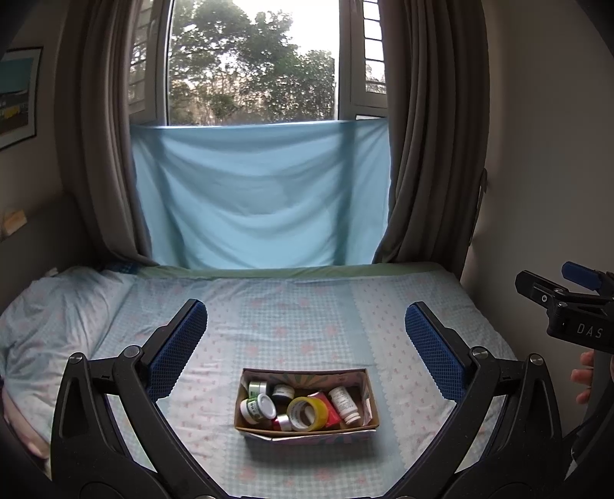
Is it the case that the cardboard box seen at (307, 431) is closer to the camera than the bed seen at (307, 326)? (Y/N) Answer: Y
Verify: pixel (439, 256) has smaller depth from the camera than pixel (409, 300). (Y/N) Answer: N
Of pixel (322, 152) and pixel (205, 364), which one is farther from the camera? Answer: pixel (322, 152)
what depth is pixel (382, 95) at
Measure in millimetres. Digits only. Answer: 920
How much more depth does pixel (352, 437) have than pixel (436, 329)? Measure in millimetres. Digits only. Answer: 299
